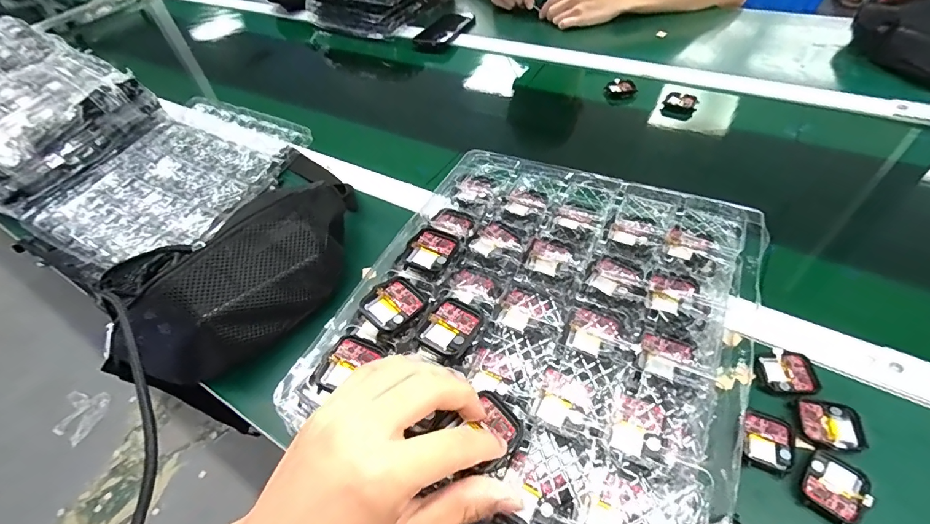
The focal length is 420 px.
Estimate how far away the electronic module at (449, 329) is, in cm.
30.1
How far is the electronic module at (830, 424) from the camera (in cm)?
33.6
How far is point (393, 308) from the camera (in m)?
0.31
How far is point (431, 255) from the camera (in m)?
0.34
